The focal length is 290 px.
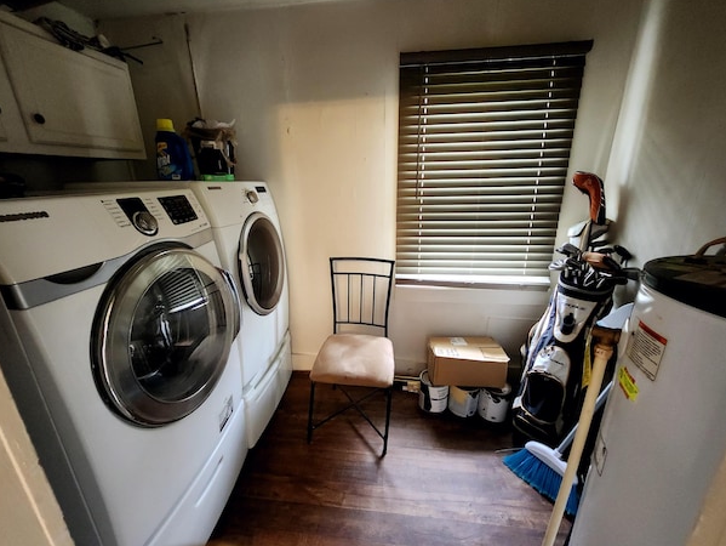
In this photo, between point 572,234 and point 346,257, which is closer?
point 572,234

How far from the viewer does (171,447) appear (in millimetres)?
814

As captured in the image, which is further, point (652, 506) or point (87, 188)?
point (87, 188)

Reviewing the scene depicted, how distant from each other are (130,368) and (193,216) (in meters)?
0.51

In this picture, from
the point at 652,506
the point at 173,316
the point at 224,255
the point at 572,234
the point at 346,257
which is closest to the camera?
the point at 652,506

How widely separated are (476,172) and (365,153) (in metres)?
0.61

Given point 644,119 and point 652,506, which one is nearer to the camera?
point 652,506

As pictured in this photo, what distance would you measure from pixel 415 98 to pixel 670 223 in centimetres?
118

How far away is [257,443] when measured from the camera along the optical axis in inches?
57.2

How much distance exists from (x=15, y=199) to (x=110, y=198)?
0.62 ft

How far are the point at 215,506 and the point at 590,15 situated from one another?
2.56 meters

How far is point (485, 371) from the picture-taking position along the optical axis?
1.52 meters

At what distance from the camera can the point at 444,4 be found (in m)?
1.39

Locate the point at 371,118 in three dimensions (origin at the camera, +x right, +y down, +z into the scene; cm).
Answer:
(4, -82, 155)

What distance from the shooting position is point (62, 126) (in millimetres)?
1168

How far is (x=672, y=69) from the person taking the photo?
3.69 feet

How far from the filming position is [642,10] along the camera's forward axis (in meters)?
1.31

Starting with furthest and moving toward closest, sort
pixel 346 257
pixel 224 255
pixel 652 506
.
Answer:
pixel 346 257 → pixel 224 255 → pixel 652 506

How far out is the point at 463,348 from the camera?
161 centimetres

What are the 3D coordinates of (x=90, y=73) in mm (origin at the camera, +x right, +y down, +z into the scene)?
(-1212, -884, 1264)

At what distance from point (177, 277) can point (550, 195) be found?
5.74 feet

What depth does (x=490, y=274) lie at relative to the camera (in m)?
1.74

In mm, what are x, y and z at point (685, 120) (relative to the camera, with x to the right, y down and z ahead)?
(1140, -539, 1064)
